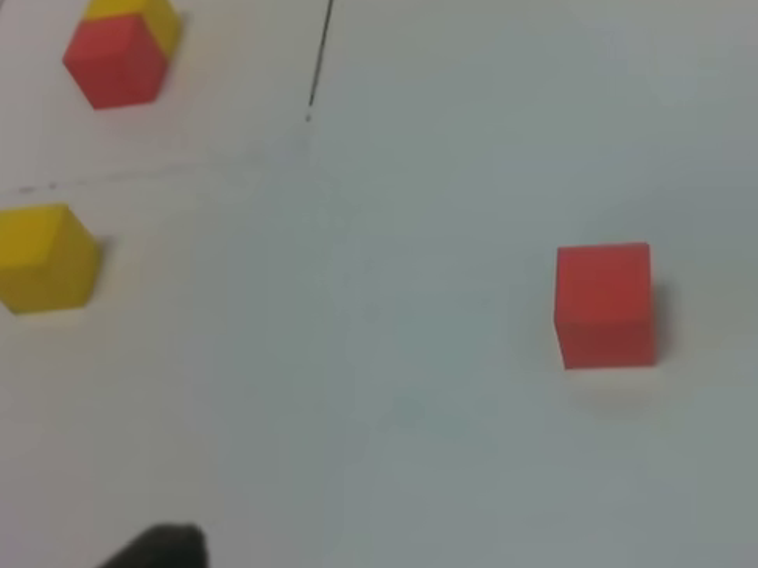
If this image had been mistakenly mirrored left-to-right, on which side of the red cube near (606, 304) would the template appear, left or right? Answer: right
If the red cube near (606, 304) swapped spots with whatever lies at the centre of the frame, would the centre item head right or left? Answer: right
